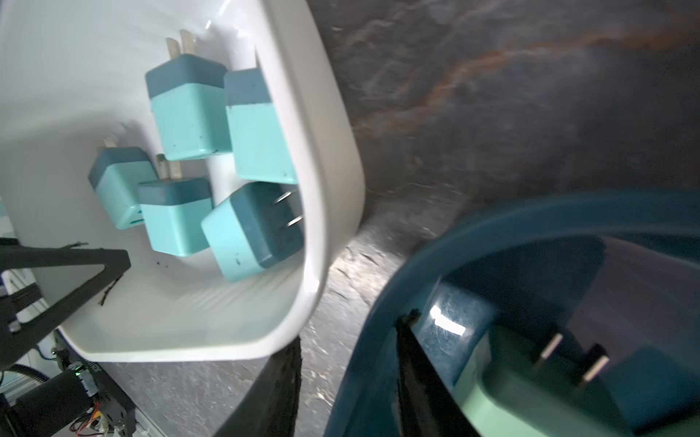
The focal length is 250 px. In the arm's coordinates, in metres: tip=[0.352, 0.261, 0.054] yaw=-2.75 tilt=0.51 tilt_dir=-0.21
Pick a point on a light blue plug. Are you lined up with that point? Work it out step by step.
Light blue plug: at (263, 161)
Spot straight below the gripper: (379, 301)
Error right in the picture ≈ -0.045 m
Error up in the picture ≈ 0.069 m
Picture right, in the arm's axes = (cos(yaw), sin(yaw)) = (cos(-2.75), sin(-2.75)) = (-0.924, -0.382)
Picture up, in the arm's axes = (-sin(yaw), cos(yaw)) = (0.382, -0.924)
Move = error right · picture right + error up · picture up = -0.045 · (-0.924, -0.382) + 0.069 · (0.382, -0.924) = (0.068, -0.047) m
Target = tip + move = (0.352, 0.261) + (0.068, -0.047) = (0.420, 0.214) m
Length of the move = √(0.068² + (-0.047)²) = 0.083 m
Lined up (within 0.02 m)? 0.083 ≥ 0.02, so no
